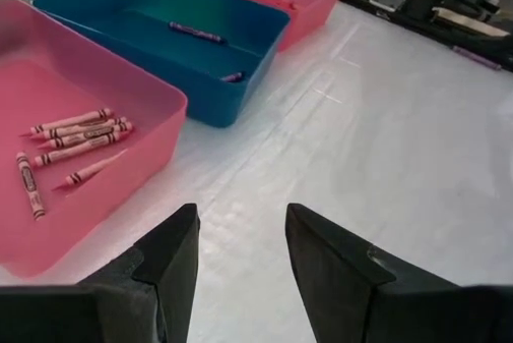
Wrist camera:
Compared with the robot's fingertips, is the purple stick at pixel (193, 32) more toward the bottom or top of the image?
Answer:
Top
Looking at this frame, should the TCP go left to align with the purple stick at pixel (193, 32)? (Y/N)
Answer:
Y
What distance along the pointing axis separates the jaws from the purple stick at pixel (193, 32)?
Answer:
426 mm
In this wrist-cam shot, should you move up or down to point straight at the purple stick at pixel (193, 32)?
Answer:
Up
